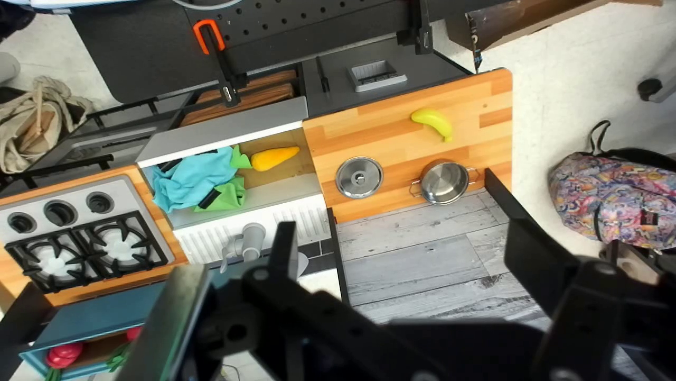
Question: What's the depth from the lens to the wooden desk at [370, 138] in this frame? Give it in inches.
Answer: roughly 30.2 in

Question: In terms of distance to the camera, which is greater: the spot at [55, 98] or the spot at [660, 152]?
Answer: the spot at [660, 152]

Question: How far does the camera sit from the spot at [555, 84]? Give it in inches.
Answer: roughly 50.5 in

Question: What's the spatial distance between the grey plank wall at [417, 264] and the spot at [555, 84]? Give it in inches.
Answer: roughly 36.6 in

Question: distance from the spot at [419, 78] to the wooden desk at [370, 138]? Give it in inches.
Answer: roughly 6.9 in

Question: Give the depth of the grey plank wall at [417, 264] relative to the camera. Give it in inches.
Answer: roughly 28.9 in

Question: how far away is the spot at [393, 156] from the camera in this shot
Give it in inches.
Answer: roughly 31.2 in

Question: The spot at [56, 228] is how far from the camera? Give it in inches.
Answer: roughly 31.3 in

